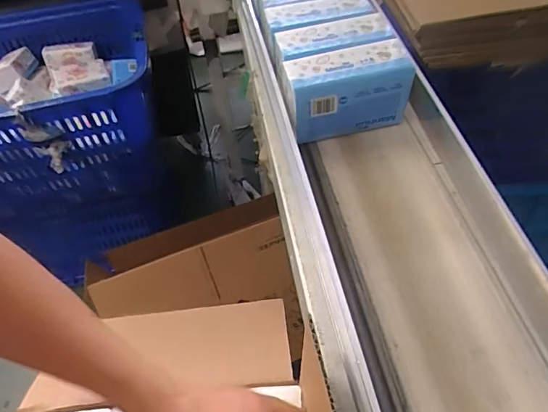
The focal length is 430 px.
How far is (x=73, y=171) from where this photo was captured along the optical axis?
1069mm

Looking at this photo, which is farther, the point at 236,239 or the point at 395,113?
the point at 236,239

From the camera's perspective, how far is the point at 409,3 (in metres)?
0.691

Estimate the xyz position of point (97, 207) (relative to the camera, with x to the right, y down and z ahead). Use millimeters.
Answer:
(-513, 5, 1258)

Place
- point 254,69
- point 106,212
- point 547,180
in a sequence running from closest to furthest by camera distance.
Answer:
point 254,69 < point 547,180 < point 106,212

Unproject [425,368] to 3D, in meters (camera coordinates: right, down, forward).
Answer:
(0.126, 0.134, 0.358)

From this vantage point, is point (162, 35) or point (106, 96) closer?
point (106, 96)

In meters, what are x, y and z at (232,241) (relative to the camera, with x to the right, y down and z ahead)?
(-0.099, 0.083, 1.026)

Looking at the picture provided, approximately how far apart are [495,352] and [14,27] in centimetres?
137.9

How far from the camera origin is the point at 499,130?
80.3 centimetres

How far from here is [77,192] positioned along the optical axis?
1.128 metres

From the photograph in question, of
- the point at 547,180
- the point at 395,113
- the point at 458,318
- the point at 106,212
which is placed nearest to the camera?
the point at 458,318

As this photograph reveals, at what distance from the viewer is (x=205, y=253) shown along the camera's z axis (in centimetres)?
103.6

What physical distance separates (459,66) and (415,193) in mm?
291

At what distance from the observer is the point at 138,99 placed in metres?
0.950

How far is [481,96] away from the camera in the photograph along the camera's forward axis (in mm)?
723

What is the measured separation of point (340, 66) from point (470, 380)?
332 mm

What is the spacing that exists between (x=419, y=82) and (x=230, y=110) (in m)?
1.186

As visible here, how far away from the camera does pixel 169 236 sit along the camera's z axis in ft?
3.590

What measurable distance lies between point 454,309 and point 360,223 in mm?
119

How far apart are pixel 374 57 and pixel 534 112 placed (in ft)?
1.481

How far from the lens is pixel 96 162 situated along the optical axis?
41.84 inches

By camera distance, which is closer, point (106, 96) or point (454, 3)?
point (454, 3)
